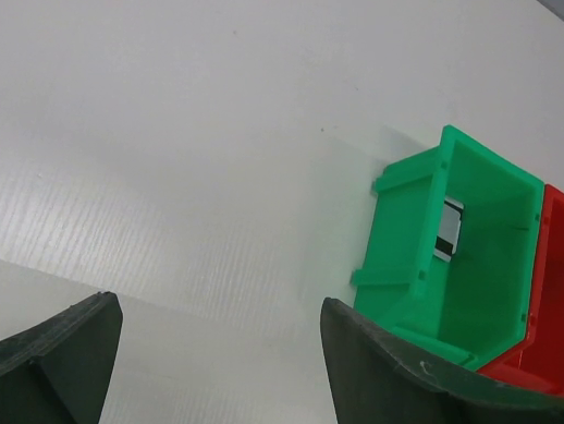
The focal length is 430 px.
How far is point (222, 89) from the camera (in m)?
0.35
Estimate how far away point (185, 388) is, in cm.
31.2
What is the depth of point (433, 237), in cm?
31.3
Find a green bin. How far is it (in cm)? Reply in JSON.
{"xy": [458, 306], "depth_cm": 38.7}
